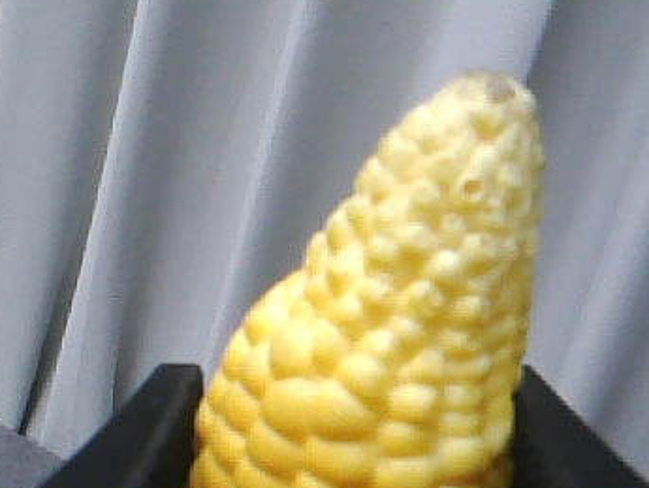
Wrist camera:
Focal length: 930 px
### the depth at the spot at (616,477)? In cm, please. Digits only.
9.0

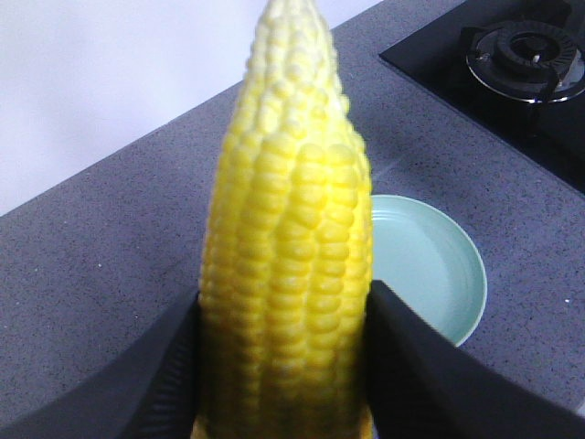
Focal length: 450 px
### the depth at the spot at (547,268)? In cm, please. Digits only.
50.7

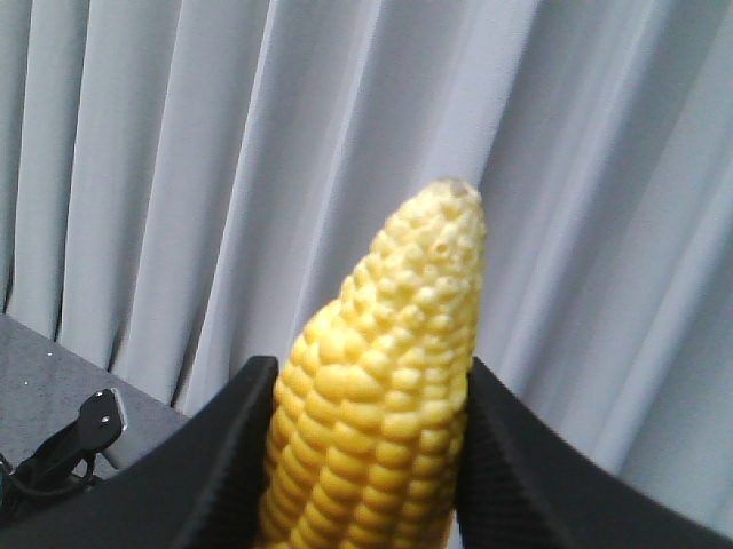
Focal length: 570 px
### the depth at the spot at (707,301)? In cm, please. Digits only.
54.9

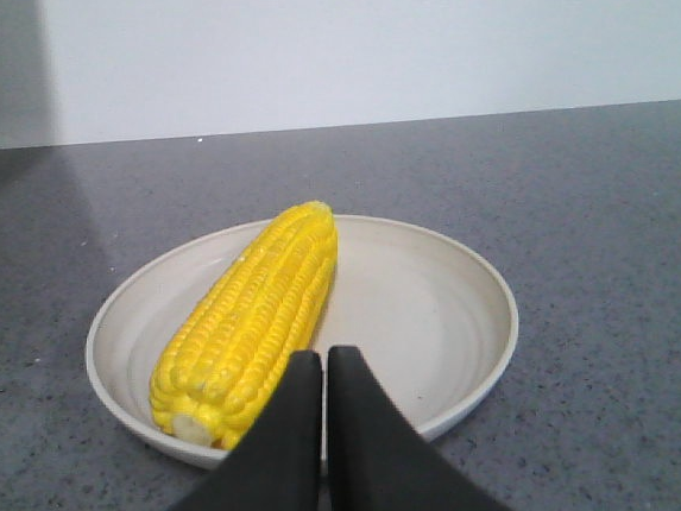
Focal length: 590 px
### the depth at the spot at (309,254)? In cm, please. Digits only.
28.9

